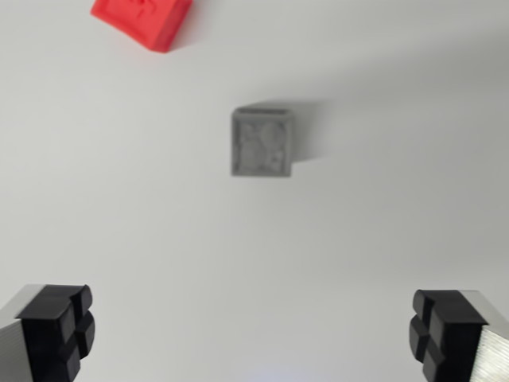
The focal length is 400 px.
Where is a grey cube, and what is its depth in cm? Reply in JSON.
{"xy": [262, 130], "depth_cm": 34.4}
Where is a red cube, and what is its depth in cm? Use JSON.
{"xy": [153, 21], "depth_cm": 32.0}
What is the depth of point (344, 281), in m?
0.437
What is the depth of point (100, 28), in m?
0.369
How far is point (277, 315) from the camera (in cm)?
44.9
